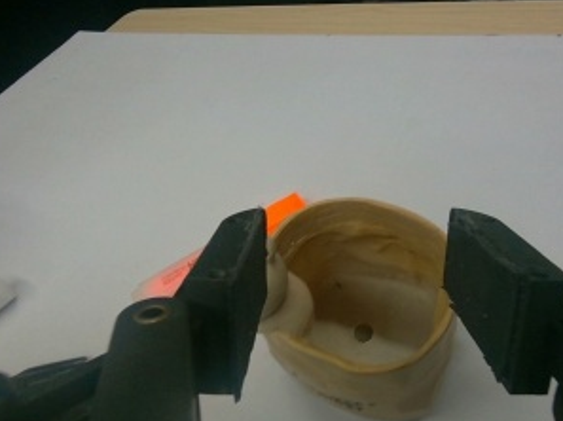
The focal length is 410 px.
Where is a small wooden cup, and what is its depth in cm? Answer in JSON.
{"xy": [364, 304], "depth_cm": 21.6}
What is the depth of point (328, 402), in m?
0.193
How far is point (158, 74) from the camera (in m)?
0.434
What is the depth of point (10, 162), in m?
0.400
